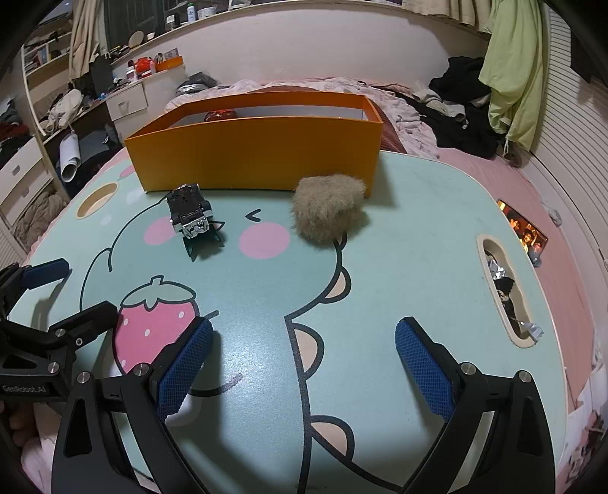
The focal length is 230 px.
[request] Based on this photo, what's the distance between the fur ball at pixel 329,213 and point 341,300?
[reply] roughly 52 millimeters
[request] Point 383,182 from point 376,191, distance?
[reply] roughly 20 millimeters
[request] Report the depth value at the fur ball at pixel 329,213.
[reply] roughly 139 millimeters
